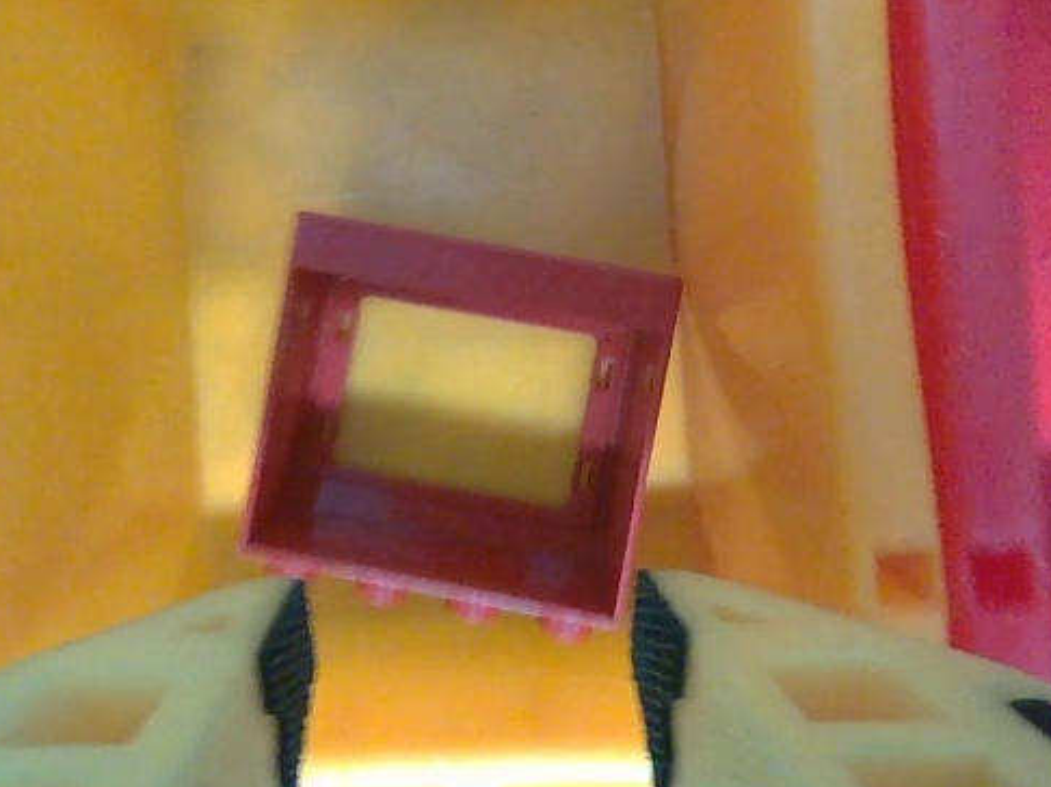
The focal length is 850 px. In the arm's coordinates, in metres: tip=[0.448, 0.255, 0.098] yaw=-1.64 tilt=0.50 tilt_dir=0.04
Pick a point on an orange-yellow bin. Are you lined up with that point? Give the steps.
Orange-yellow bin: pixel (46, 206)
Where the gripper would land: (491, 492)
Offset right in the picture ≈ -0.062 m
Offset up in the picture ≈ 0.051 m
Picture right, in the arm's axes = (cos(yaw), sin(yaw)) = (cos(-1.64), sin(-1.64)) = (-0.069, -0.998)
Picture up, in the arm's axes = (-sin(yaw), cos(yaw)) = (0.998, -0.069)
Move = offset right × picture right + offset up × picture up = -0.062 × (-0.069, -0.998) + 0.051 × (0.998, -0.069) = (0.055, 0.058) m
Goal = tip + move = (0.448, 0.255) + (0.055, 0.058) = (0.503, 0.313) m
Distance to move = √(0.055² + 0.058²) = 0.080 m
Lined up (within 0.02 m)? 0.080 ≥ 0.02, so no
